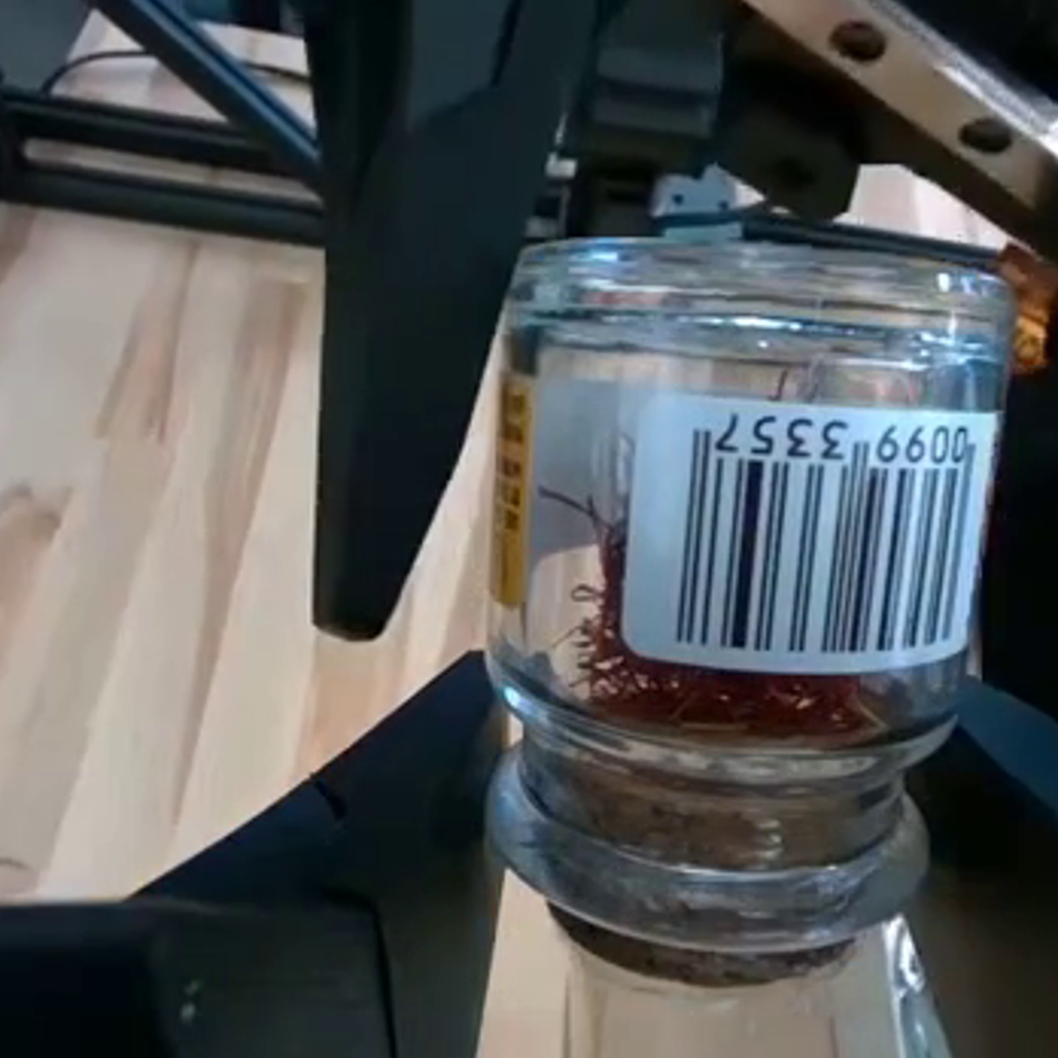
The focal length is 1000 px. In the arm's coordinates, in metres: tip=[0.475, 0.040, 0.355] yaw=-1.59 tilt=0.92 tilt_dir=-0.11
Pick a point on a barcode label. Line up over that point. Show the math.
Barcode label: pixel (816, 542)
Where the gripper would land: (707, 705)
Offset right in the image ≈ -0.002 m
Offset up in the image ≈ -0.006 m (as if seen from straight overhead; perspective puts the point's pixel above the landing spot)
Image right, in the arm's axes = (cos(yaw), sin(yaw)) = (cos(-1.59), sin(-1.59)) = (-0.019, -1.000)
Image up, in the arm's axes = (-sin(yaw), cos(yaw)) = (1.000, -0.019)
Move = offset right × image right + offset up × image up = -0.002 × (-0.019, -1.000) + (-0.006) × (1.000, -0.019) = (-0.006, 0.002) m
New position = tip + move = (0.475, 0.040) + (-0.006, 0.002) = (0.469, 0.042) m
Distance to move = √((-0.006)² + 0.002²) = 0.006 m
Lined up before the move (within 0.02 m)? 0.006 < 0.02, so yes
